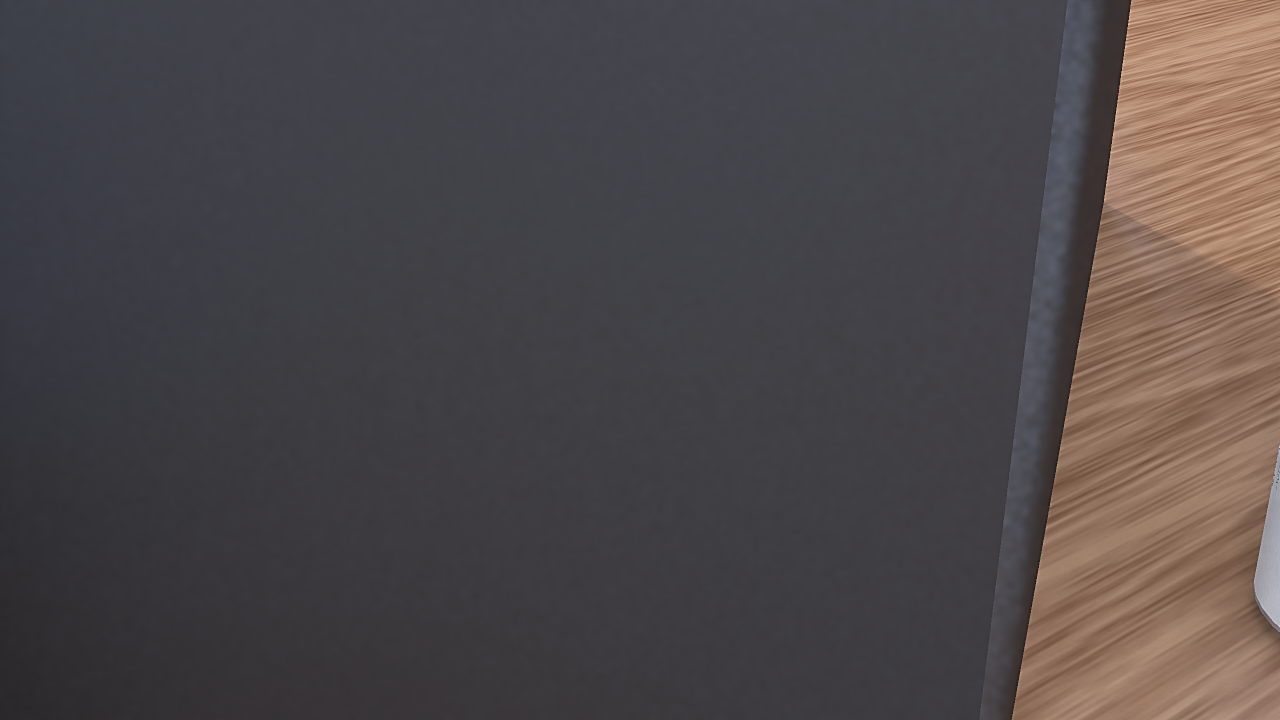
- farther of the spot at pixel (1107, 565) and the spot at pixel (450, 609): The spot at pixel (1107, 565)
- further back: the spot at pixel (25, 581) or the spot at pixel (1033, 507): The spot at pixel (1033, 507)
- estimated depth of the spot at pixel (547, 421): 16.3 cm
